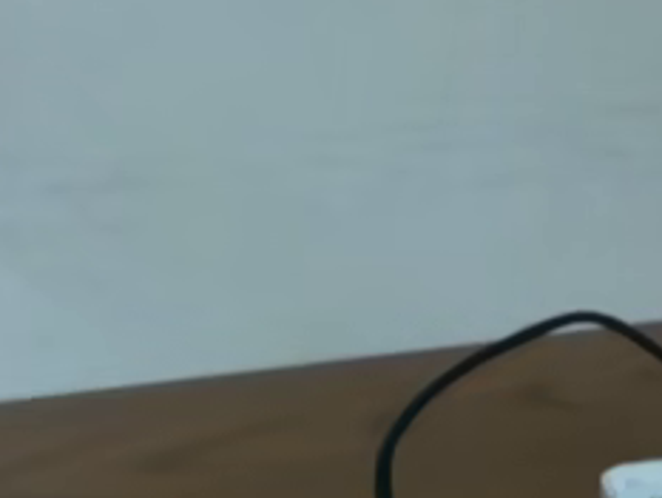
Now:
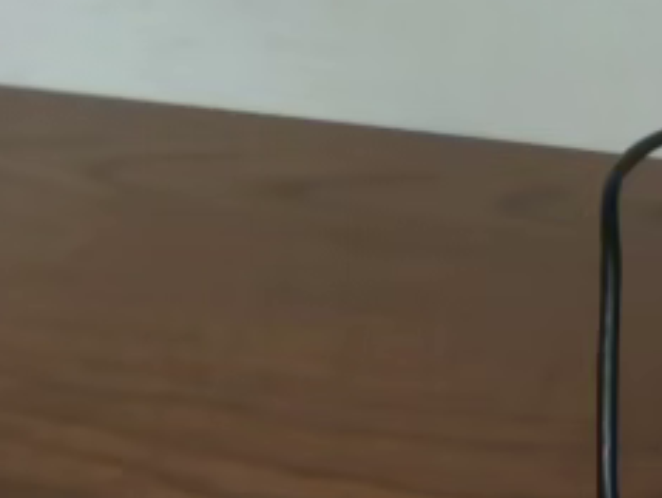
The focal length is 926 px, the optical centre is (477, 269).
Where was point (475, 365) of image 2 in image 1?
out of view
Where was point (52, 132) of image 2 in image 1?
out of view
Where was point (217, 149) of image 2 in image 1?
[85, 435]
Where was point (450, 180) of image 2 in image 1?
[319, 412]
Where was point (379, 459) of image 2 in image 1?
out of view
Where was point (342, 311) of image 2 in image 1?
out of view
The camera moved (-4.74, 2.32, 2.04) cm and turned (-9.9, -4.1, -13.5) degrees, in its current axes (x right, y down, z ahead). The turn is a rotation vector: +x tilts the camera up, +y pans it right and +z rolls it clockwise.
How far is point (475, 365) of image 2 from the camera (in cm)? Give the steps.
Match in image 1: out of view, so can't triangulate
Depth ≈ 40.8 cm
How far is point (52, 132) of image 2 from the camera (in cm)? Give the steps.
Match in image 1: out of view, so can't triangulate
Depth ≈ 58.0 cm
